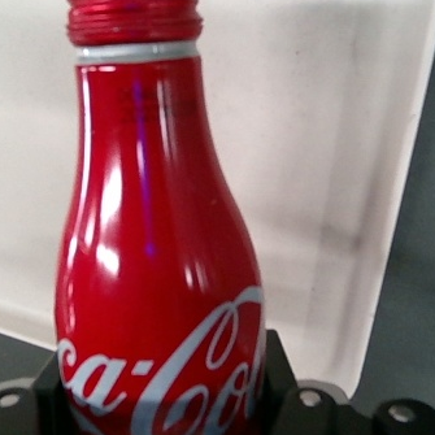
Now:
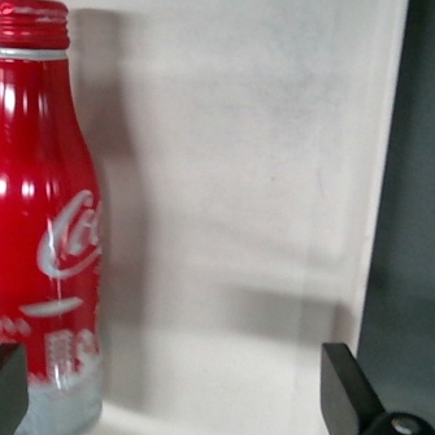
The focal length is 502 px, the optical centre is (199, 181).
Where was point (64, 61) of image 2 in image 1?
moved
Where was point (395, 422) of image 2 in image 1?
on the gripper
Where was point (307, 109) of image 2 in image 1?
out of view
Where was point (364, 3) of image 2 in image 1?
out of view
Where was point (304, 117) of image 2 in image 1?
out of view
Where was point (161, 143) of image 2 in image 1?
hidden
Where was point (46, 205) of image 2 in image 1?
moved
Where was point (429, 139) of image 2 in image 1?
out of view
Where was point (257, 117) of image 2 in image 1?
out of view
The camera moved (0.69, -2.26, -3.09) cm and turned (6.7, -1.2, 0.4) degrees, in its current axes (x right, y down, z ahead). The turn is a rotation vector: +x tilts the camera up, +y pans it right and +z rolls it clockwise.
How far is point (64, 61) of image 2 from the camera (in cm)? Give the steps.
Match in image 1: it moved, so can't triangulate
Depth ≈ 19.7 cm
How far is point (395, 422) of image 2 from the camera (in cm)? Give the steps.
Match in image 1: it moves with the camera, so can't triangulate
Depth ≈ 9.6 cm
